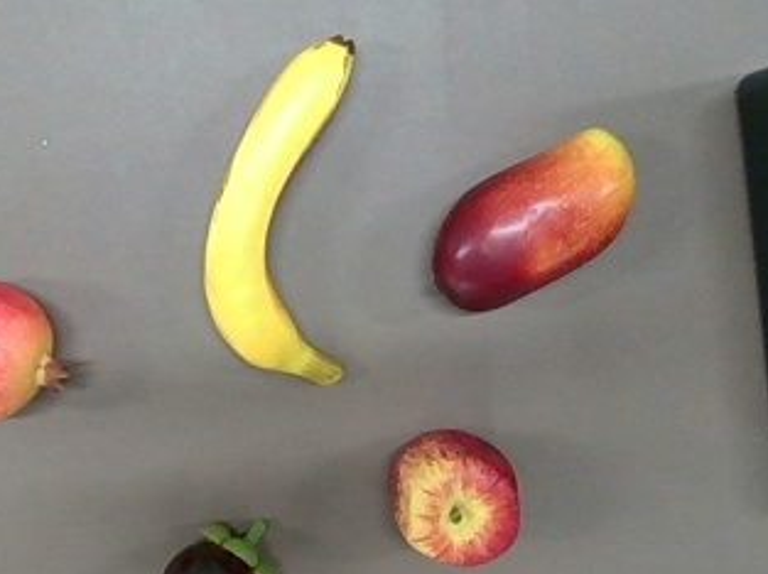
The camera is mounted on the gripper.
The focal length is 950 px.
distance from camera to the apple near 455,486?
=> 49.6 cm
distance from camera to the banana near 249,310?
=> 51.9 cm
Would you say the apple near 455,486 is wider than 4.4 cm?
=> yep
